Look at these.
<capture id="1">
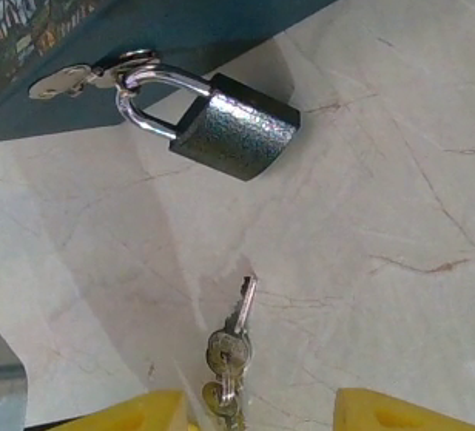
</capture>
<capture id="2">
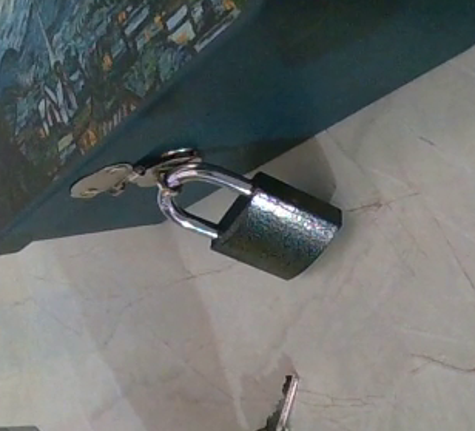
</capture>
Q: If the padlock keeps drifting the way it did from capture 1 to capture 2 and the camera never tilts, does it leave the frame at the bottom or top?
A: bottom
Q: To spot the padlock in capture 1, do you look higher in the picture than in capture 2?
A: yes
